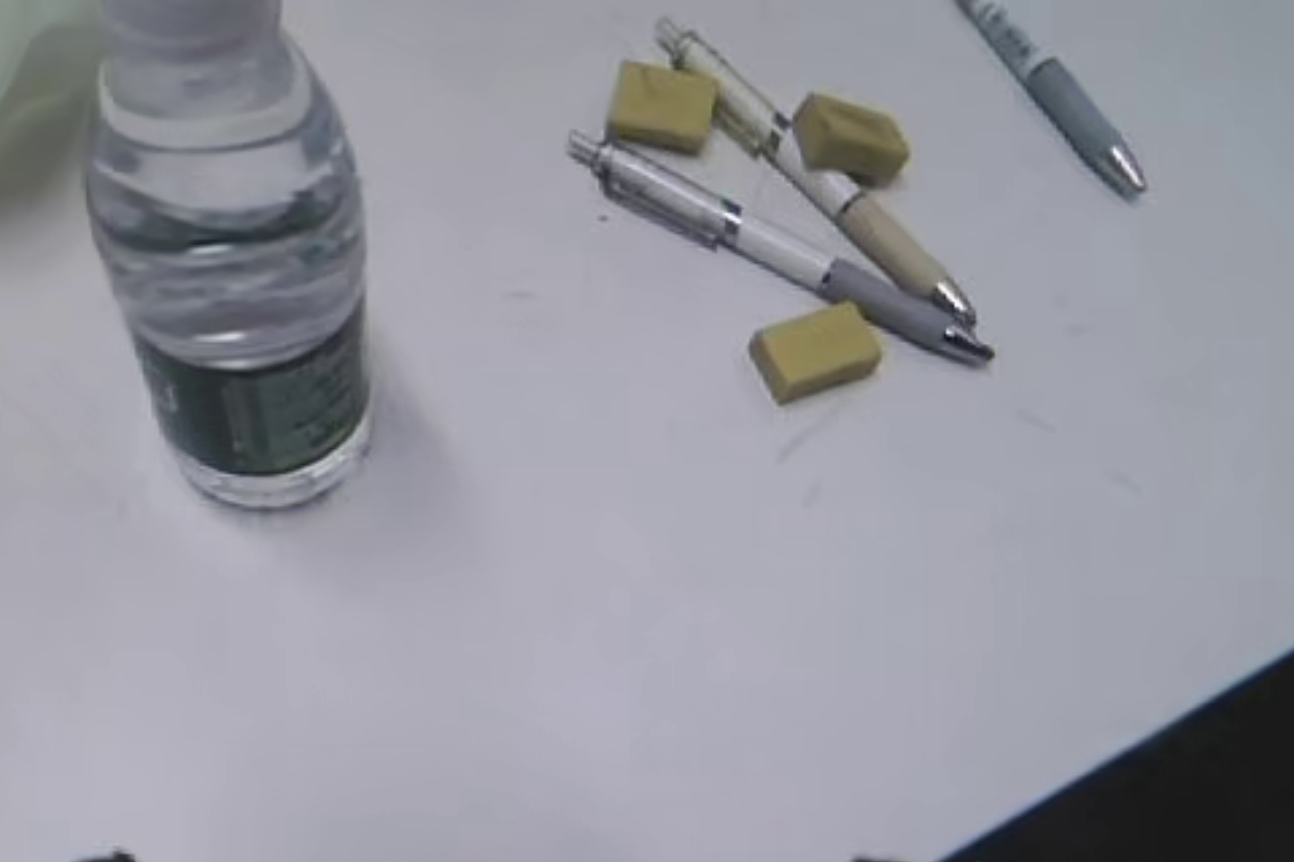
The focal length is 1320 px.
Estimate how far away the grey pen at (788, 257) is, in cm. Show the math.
Physical size ≈ 14.5 cm
Edges: (570, 148), (989, 357)
Size in pixels = √((989 - 570)² + (357 - 148)²) = 468 px
Distance = focal length × physical size / size in pixels = 1320 × 14.5 / 468 = 40.9 cm
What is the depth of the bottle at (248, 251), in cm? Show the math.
Physical size ≈ 5.5 cm
Edges: (100, 257), (361, 248)
Size in pixels = √((361 - 100)² + (257 - 248)²) = 261 px
Distance = focal length × physical size / size in pixels = 1320 × 5.5 / 261 = 27.8 cm
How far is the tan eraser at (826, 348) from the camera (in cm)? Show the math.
Physical size ≈ 3.5 cm
Edges: (761, 371), (871, 333)
Size in pixels = √((871 - 761)² + (371 - 333)²) = 116 px
Distance = focal length × physical size / size in pixels = 1320 × 3.5 / 116 = 39.8 cm
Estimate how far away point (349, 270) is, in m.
0.29
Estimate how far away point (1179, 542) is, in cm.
38.3
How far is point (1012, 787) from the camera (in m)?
0.35
